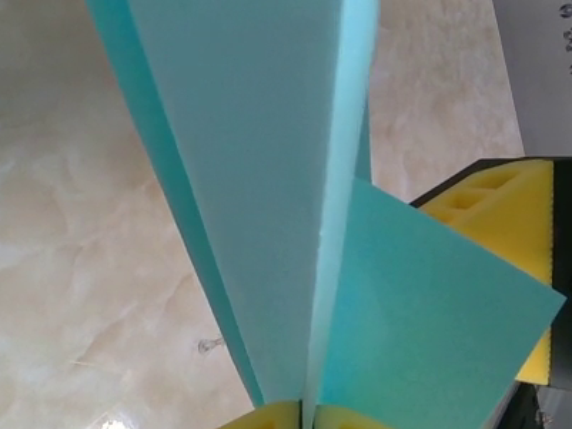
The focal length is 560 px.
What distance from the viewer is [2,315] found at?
173mm

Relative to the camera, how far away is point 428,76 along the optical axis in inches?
16.05

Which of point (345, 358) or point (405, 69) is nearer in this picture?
point (345, 358)

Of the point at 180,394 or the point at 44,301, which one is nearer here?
the point at 44,301

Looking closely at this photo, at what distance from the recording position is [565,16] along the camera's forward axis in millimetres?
557

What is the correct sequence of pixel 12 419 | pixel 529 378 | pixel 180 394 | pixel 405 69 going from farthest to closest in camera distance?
pixel 405 69, pixel 180 394, pixel 12 419, pixel 529 378

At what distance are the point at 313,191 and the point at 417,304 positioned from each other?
3.4 cm

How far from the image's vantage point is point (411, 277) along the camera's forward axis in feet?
0.33

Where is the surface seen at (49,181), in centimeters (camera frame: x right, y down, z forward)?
(-7.8, -1.1, 18.8)

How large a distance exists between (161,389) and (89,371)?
0.104 feet

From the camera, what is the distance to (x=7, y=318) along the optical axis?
174 millimetres

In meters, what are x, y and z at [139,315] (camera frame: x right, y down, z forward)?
(-0.054, 0.038, 0.209)

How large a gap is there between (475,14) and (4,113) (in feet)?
1.40

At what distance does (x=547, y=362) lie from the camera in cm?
14.0

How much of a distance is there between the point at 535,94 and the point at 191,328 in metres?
0.52

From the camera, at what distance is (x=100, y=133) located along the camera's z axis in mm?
204

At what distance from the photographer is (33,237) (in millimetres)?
182
